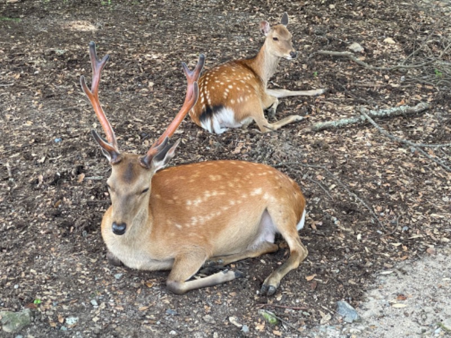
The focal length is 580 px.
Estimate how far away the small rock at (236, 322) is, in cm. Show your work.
Edge pixels: (228, 317), (242, 326)
True span: about 10.9 cm
Apparent span = sqrt((242 - 228)^2 + (326 - 317)^2) = 17 px
Distance = focal length * true span / apparent span = 580 * 10.9 / 17 = 371.9 cm
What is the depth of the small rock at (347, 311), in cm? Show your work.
Edge pixels: (337, 301), (355, 321)
True span: about 17.9 cm
Apparent span = sqrt((355 - 337)^2 + (321 - 301)^2) = 27 px
Distance = focal length * true span / apparent span = 580 * 17.9 / 27 = 384.5 cm
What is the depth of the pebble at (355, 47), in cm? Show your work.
Edge pixels: (350, 44), (363, 52)
True span: about 20.6 cm
Apparent span = sqrt((363 - 350)^2 + (52 - 44)^2) = 15 px
Distance = focal length * true span / apparent span = 580 * 20.6 / 15 = 796.5 cm
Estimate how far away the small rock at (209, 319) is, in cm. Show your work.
Edge pixels: (204, 315), (214, 323)
True span: about 8.6 cm
Apparent span = sqrt((214 - 204)^2 + (323 - 315)^2) = 13 px
Distance = focal length * true span / apparent span = 580 * 8.6 / 13 = 383.7 cm
